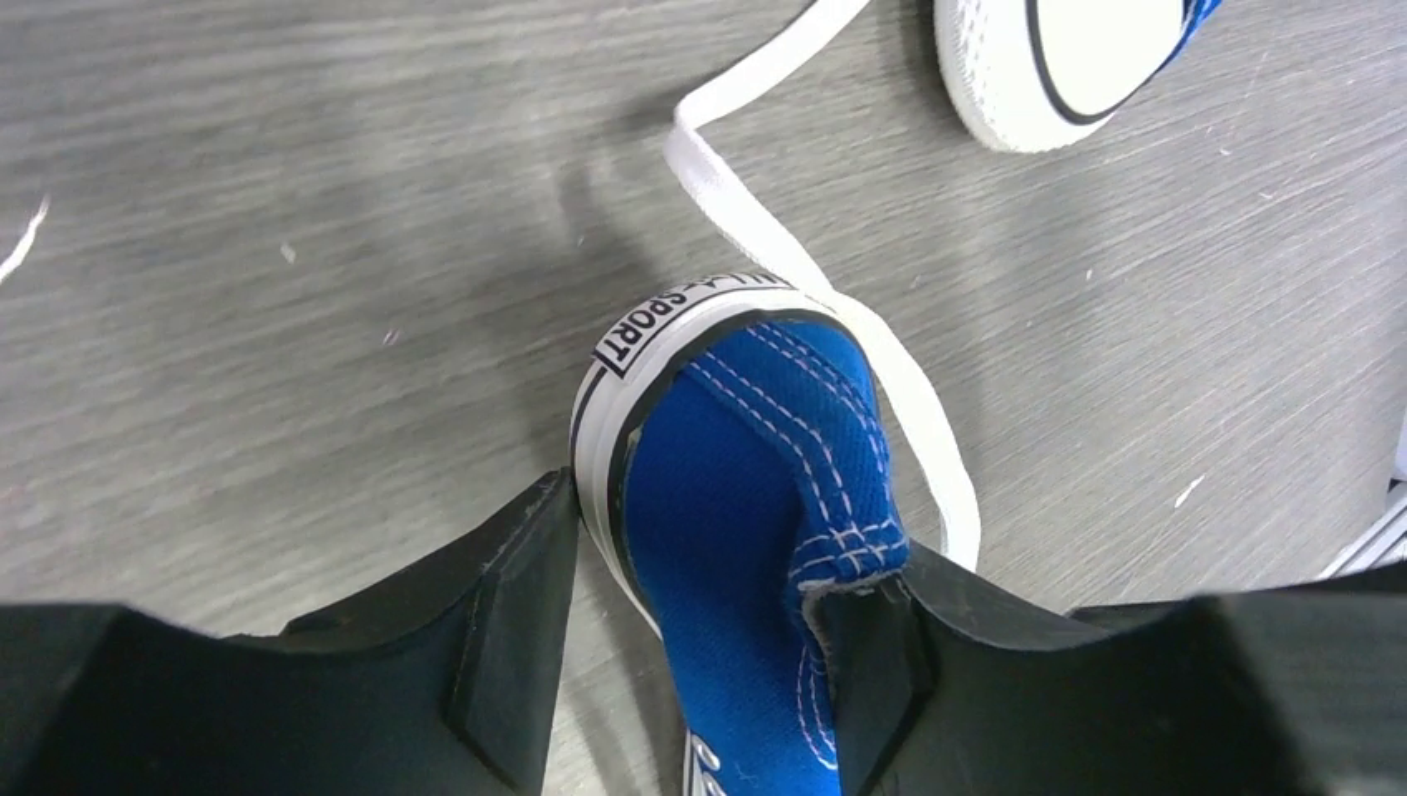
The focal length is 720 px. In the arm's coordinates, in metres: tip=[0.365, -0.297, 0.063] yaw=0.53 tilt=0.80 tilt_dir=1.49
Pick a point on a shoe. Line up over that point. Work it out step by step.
Shoe: pixel (730, 446)
Going straight down, the gripper lands at: (602, 435)
Gap right in the image ≈ -0.008 m (measured parallel to the ground, though from here the point appears right of the landing spot)
Gap up in the image ≈ 0.018 m
Image right, in the arm's axes = (cos(yaw), sin(yaw)) = (cos(0.53), sin(0.53)) = (0.863, 0.506)
Image up, in the arm's axes = (-sin(yaw), cos(yaw)) = (-0.506, 0.863)
Move = gap right × image right + gap up × image up = -0.008 × (0.863, 0.506) + 0.018 × (-0.506, 0.863) = (-0.016, 0.011) m
Goal = tip + move = (0.365, -0.297) + (-0.016, 0.011) = (0.349, -0.286) m
Distance to move = √((-0.016)² + 0.011²) = 0.019 m
Already lined up (within 0.02 m)? 0.019 < 0.02, so yes
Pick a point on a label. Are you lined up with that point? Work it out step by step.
Label: pixel (652, 315)
Going straight down, the gripper lands at: (602, 435)
Gap right in the image ≈ -0.007 m (measured parallel to the ground, though from here the point appears right of the landing spot)
Gap up in the image ≈ 0.036 m
Image right, in the arm's axes = (cos(yaw), sin(yaw)) = (cos(0.53), sin(0.53)) = (0.863, 0.506)
Image up, in the arm's axes = (-sin(yaw), cos(yaw)) = (-0.506, 0.863)
Move = gap right × image right + gap up × image up = -0.007 × (0.863, 0.506) + 0.036 × (-0.506, 0.863) = (-0.024, 0.028) m
Goal = tip + move = (0.365, -0.297) + (-0.024, 0.028) = (0.341, -0.269) m
Distance to move = √((-0.024)² + 0.028²) = 0.037 m
Lined up (within 0.02 m)? 0.037 ≥ 0.02, so no
